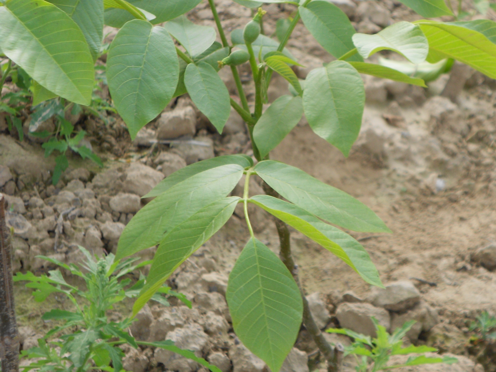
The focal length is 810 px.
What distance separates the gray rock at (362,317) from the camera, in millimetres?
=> 883 mm, roughly.
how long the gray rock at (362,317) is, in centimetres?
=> Around 6.0 cm, longest side.
